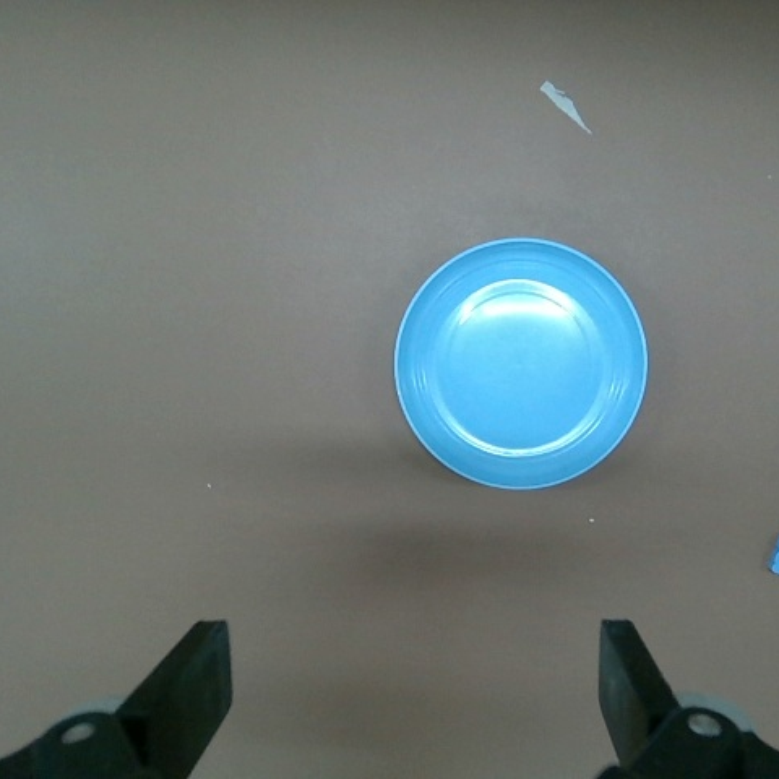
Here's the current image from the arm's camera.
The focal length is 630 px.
Prompt: Width across the blue plate at x=518, y=364, please. Give it in inches.
Response: Around 7.9 inches

Prompt: Estimate the camera's range to the blue plate at x=518, y=364. Give it in inches.
Response: Around 20.2 inches

